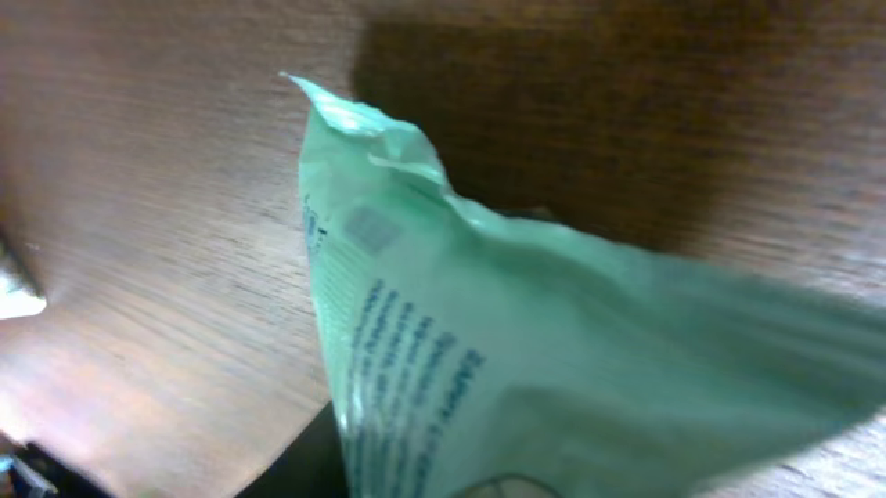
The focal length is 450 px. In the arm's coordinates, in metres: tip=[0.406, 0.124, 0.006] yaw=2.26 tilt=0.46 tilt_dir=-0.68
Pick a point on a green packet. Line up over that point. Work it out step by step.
Green packet: at (561, 364)
Going straight down, the gripper lands at: (467, 365)
Offset right in the image ≈ 0.024 m
Offset up in the image ≈ 0.032 m
Image right, in the arm's axes = (cos(yaw), sin(yaw)) = (cos(2.26), sin(2.26)) = (-0.636, 0.772)
Image up, in the arm's axes = (-sin(yaw), cos(yaw)) = (-0.772, -0.636)
Move = offset right × image right + offset up × image up = 0.024 × (-0.636, 0.772) + 0.032 × (-0.772, -0.636) = (-0.040, -0.002) m
New position = tip + move = (0.406, 0.124) + (-0.040, -0.002) = (0.366, 0.122) m
Length of the move = √((-0.040)² + (-0.002)²) = 0.040 m
Lined up already (within 0.02 m)? 0.040 ≥ 0.02, so no
